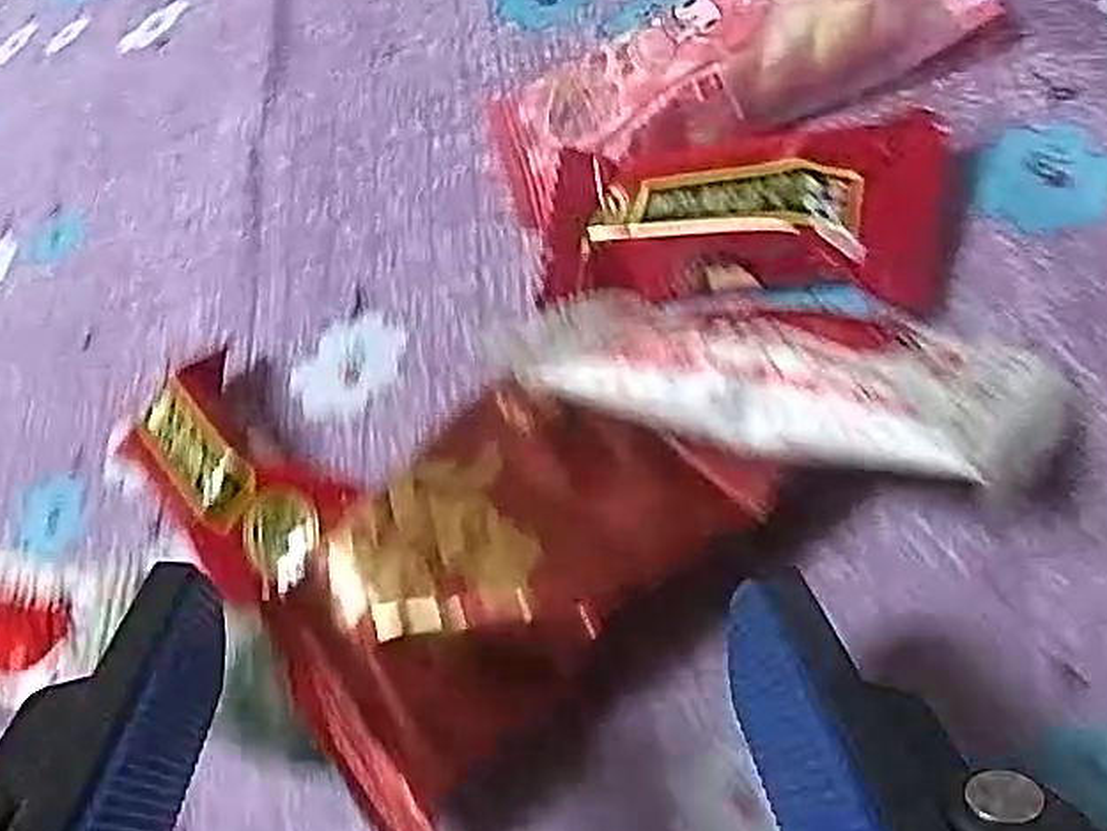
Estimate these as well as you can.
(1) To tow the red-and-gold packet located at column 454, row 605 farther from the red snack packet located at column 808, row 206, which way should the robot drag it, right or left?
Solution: left
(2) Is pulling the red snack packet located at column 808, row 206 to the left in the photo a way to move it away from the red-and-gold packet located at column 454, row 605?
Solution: no
